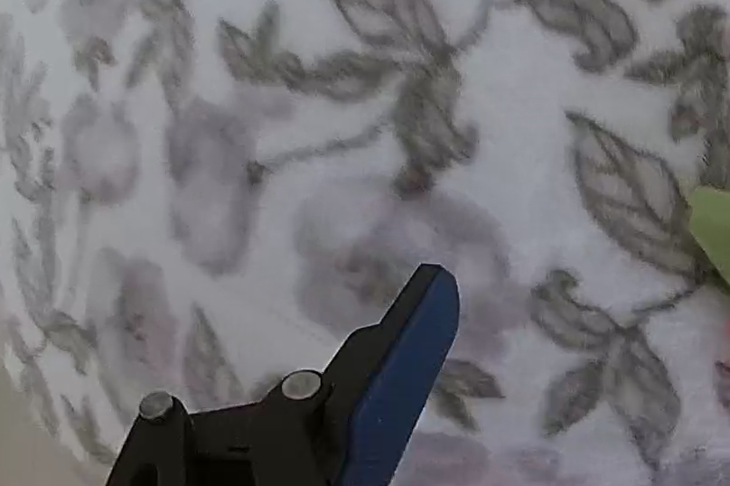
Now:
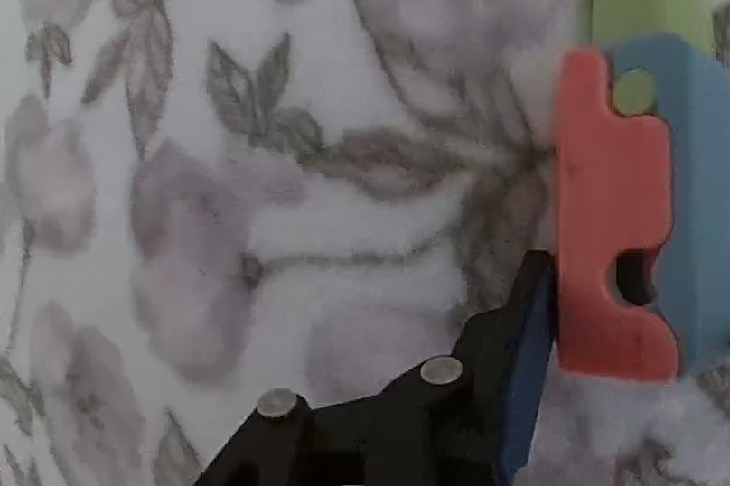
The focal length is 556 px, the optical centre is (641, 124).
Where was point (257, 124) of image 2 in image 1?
[256, 68]
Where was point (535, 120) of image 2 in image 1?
[446, 26]
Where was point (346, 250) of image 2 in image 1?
[321, 143]
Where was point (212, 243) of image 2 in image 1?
[228, 160]
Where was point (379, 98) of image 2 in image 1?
[339, 32]
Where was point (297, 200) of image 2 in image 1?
[287, 114]
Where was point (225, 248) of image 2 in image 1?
[238, 161]
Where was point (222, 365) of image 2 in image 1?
[238, 252]
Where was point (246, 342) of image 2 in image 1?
[253, 230]
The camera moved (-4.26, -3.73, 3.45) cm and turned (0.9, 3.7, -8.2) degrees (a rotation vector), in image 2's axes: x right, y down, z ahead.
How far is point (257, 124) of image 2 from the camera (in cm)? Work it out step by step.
Same point in image 1: (256, 68)
Lens distortion: too large to triangulate
Depth ≈ 11.8 cm
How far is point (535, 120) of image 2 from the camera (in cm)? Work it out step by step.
Same point in image 1: (446, 26)
Lens distortion: too large to triangulate
Depth ≈ 13.1 cm
